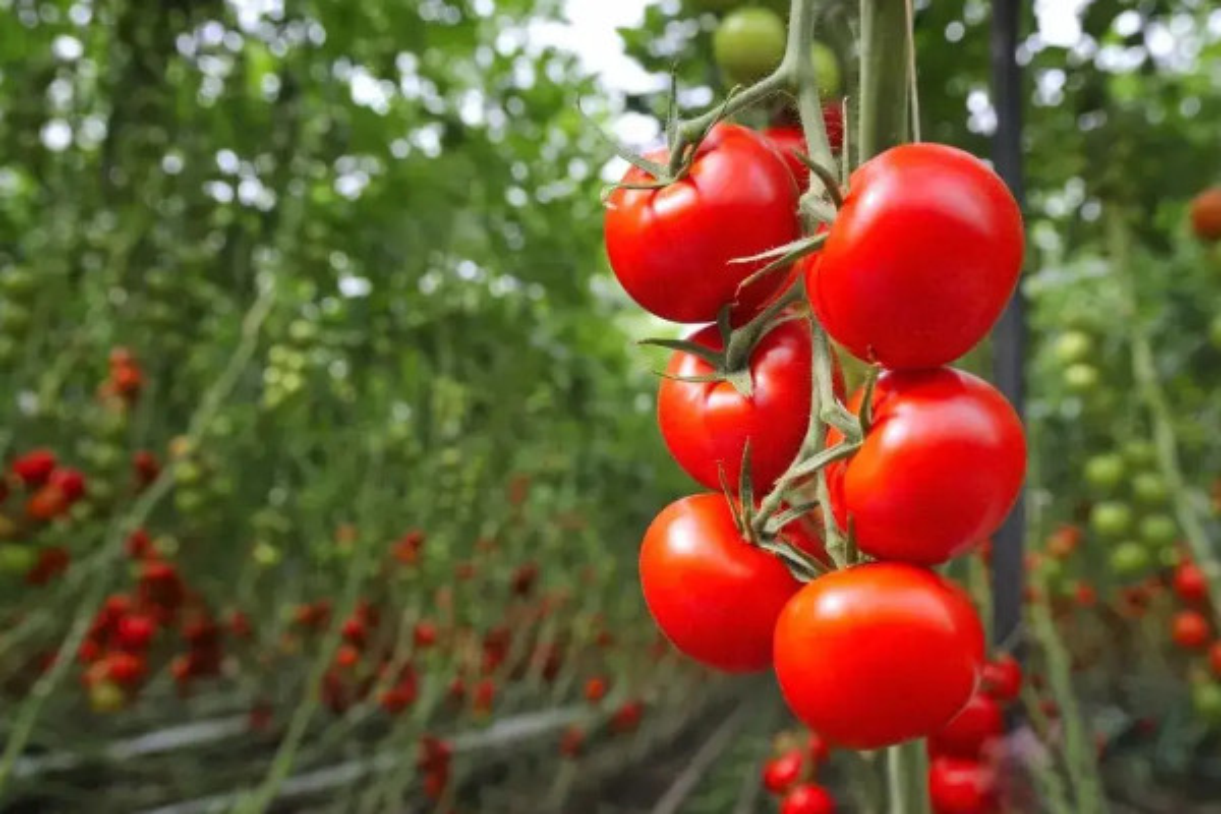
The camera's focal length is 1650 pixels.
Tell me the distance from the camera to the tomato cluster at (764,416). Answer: Roughly 52.9 cm.
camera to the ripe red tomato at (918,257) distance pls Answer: Roughly 49.3 cm.
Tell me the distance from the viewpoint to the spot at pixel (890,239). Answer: Roughly 48.6 cm.
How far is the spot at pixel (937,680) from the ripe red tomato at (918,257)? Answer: Roughly 12.7 cm.
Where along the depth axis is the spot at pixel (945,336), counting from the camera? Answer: Roughly 49.8 cm.
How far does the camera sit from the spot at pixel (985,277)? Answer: Roughly 49.7 cm.
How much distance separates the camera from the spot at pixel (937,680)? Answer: Roughly 49.6 cm.
